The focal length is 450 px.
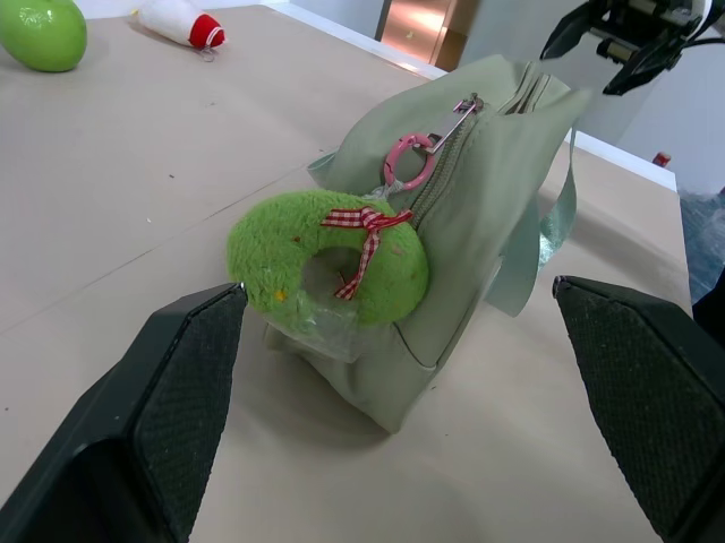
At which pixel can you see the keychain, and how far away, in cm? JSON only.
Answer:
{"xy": [330, 266], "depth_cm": 17.5}

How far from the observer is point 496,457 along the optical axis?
24.3cm

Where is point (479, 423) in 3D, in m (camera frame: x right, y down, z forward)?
(0.065, 0.088, 0.258)

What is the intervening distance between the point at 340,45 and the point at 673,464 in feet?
2.660

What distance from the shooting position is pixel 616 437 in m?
0.080

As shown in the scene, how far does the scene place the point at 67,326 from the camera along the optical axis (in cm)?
23.6

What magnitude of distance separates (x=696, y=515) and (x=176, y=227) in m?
0.314

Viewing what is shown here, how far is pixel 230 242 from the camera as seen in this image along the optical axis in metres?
0.165

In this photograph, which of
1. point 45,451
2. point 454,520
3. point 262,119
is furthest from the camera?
point 262,119

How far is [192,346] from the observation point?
0.073 metres

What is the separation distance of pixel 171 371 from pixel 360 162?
0.132 metres

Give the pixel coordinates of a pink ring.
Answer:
(407,162)

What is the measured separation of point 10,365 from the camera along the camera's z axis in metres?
0.214

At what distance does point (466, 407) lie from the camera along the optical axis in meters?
0.263

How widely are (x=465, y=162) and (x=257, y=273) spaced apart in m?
0.088

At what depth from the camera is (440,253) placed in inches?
7.00

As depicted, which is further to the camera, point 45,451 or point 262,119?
point 262,119

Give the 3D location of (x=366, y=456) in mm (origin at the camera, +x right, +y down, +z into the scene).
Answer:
(0, 93, 225)

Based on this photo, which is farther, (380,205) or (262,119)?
(262,119)
